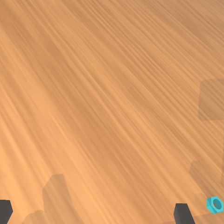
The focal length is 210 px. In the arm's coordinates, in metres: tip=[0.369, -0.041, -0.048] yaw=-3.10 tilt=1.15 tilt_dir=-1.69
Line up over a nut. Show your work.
Nut: pixel (217, 204)
Going straight down, the gripper lands at: (78, 220)
Error right in the image ≈ 0.128 m
Error up in the image ≈ 0.022 m
Image right, in the arm's axes = (cos(yaw), sin(yaw)) = (cos(-3.10), sin(-3.10)) = (-0.999, -0.042)
Image up, in the arm's axes = (-sin(yaw), cos(yaw)) = (0.042, -0.999)
Move = error right · image right + error up · image up = 0.128 · (-0.999, -0.042) + 0.022 · (0.042, -0.999) = (-0.127, -0.027) m
Target = tip + move = (0.369, -0.041) + (-0.127, -0.027) = (0.242, -0.068) m
Distance to move = √((-0.127)² + (-0.027)²) = 0.130 m
Lined up to begin with (within 0.02 m)? 0.130 ≥ 0.02, so no
